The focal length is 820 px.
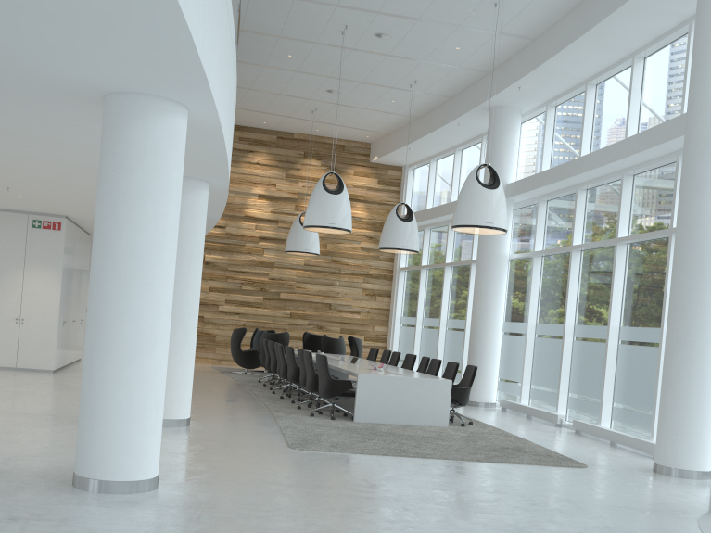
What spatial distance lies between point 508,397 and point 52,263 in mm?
9575

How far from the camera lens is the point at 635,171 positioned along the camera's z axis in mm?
12965

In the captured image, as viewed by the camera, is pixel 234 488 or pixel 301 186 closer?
pixel 234 488

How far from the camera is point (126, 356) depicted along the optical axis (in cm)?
633

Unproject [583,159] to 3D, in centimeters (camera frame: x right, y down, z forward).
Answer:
(378, -176, 1381)

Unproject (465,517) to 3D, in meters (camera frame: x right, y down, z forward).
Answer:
(0.89, 2.02, 6.46)

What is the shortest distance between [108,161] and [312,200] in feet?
27.0

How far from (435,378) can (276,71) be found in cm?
852

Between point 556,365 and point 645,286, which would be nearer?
point 645,286

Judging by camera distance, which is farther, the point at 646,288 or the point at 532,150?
the point at 532,150

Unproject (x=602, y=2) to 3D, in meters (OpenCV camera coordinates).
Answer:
(3.58, -3.82, 12.31)

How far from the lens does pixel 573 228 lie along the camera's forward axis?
1474 centimetres

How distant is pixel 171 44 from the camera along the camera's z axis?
5222 millimetres

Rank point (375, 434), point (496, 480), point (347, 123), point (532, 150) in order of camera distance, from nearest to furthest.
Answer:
point (496, 480), point (375, 434), point (532, 150), point (347, 123)

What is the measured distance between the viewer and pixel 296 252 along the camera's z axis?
20211 mm

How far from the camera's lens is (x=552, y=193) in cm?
1577

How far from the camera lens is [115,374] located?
20.7ft

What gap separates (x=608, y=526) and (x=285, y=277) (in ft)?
57.0

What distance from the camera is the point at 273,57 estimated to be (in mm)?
17037

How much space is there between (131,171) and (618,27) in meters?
8.65

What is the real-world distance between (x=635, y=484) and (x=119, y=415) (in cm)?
560

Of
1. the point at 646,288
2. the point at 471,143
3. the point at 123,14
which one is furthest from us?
the point at 471,143

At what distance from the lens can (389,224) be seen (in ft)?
57.2
